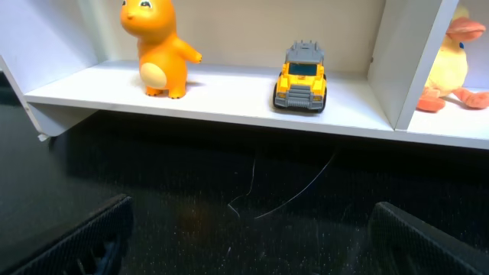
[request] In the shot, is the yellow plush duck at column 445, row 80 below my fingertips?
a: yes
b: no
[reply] b
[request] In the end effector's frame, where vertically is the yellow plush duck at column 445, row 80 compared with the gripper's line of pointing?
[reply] Up by 0.003 meters.
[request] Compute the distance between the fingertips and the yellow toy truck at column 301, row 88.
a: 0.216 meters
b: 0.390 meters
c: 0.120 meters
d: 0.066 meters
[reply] a
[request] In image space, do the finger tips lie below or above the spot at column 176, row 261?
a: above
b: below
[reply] a
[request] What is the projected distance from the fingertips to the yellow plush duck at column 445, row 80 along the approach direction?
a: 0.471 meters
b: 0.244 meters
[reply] b
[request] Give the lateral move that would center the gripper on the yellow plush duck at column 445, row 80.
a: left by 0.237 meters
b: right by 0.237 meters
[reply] b
